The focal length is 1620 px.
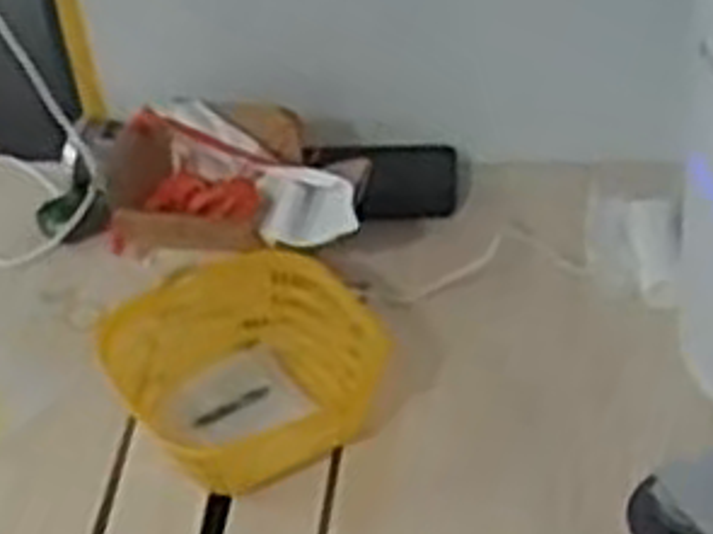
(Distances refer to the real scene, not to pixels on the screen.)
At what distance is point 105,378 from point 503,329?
266 mm

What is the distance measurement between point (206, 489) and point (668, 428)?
29.1cm

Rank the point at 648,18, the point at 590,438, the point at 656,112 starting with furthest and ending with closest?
the point at 656,112 → the point at 648,18 → the point at 590,438

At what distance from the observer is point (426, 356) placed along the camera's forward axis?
1.09 metres

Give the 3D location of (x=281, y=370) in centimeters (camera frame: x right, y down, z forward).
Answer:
(-5.0, 7.0, 110.7)

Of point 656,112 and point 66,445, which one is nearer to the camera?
point 66,445

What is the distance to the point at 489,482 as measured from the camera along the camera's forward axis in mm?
1020

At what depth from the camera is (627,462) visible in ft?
3.31

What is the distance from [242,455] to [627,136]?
2.505 feet

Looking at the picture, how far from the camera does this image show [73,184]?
129.4cm

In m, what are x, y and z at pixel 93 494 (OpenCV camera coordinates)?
(-0.161, 0.139, 1.014)

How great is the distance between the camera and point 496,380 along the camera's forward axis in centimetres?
107.1

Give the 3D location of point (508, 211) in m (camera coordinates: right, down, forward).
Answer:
(0.113, -0.041, 1.194)

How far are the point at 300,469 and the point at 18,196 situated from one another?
0.40m

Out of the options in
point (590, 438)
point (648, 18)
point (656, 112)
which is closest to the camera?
point (590, 438)

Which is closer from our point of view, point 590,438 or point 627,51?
point 590,438

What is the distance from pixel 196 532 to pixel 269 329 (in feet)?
0.53

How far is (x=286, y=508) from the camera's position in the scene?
101.6cm

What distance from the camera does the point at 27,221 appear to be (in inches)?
49.70

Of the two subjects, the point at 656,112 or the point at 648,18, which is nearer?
the point at 648,18

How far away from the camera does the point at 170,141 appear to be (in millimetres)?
1170

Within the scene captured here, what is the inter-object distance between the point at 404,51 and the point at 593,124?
0.23 metres

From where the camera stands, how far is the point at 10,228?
4.142 ft
